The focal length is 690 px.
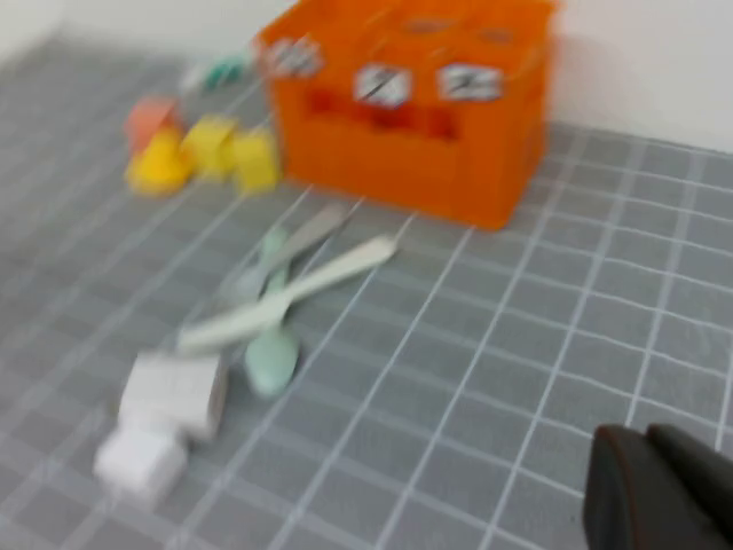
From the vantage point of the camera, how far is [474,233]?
0.520 meters

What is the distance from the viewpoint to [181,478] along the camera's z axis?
1.284 feet

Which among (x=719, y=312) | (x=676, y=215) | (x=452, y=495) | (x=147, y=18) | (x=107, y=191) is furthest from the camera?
(x=147, y=18)

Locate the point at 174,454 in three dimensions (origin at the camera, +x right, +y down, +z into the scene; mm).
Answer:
(-103, 90, 381)

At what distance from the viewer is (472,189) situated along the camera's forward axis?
0.494m

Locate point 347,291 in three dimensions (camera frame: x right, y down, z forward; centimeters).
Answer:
(-1.2, 0.1, 48.9)

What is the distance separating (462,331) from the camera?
0.455 meters

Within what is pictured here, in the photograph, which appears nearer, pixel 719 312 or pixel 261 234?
pixel 719 312

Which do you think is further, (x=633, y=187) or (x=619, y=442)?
(x=633, y=187)

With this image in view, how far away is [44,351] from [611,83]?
1.539 feet

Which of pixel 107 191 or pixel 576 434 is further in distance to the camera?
pixel 107 191

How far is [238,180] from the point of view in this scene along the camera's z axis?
59.5 centimetres

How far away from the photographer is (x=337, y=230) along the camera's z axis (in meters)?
0.539

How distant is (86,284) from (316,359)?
0.643ft

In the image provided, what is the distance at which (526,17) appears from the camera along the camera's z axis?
509mm

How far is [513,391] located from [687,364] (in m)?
0.106

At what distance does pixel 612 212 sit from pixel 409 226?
0.151 meters

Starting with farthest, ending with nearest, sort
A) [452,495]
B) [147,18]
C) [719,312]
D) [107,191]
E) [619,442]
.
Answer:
[147,18]
[107,191]
[719,312]
[452,495]
[619,442]

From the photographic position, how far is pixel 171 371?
0.409m

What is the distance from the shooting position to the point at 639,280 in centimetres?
47.2

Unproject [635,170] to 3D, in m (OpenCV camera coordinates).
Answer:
(0.214, -0.095, 0.553)

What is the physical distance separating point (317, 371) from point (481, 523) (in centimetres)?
13.8

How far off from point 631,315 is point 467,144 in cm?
15.4
